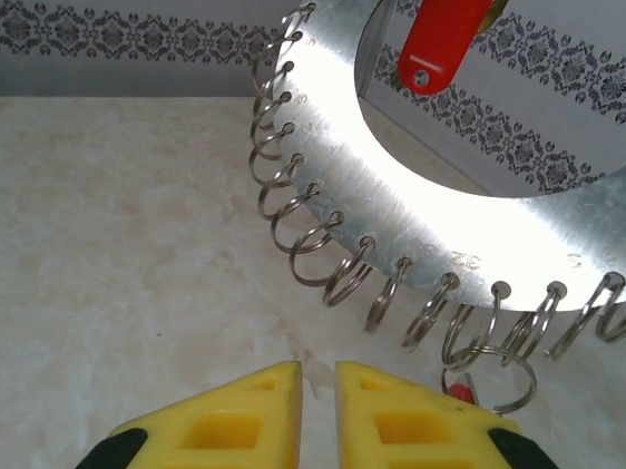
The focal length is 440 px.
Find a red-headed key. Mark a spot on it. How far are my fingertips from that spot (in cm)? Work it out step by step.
Where the fingertips would meet: pixel (320, 383), depth ≈ 9.3 cm
Red-headed key: pixel (443, 26), depth ≈ 14.7 cm
Forward = object depth − fingertip depth = 14.7 − 9.3 = 5.4 cm
Right of the fingertips ≈ 4.2 cm
Down from the fingertips ≈ -10.0 cm
Straight-line distance = √(forward² + right² + down²) = √(5.4² + 4.2² + (-10.0)²) = 12.1 cm
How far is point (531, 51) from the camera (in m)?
0.641
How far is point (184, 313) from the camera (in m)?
0.366
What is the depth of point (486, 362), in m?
0.403
